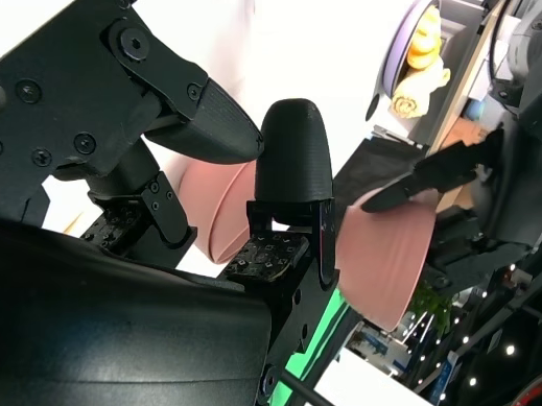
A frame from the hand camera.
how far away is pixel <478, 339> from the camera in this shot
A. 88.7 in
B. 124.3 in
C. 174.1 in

C. 174.1 in

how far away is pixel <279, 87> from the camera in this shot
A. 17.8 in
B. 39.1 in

A. 17.8 in

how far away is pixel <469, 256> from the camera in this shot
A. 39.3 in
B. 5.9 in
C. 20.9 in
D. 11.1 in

D. 11.1 in

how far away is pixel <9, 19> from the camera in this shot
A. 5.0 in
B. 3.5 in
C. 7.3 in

C. 7.3 in

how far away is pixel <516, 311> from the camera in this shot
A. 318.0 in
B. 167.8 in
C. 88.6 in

B. 167.8 in

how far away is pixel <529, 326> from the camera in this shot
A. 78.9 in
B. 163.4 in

B. 163.4 in

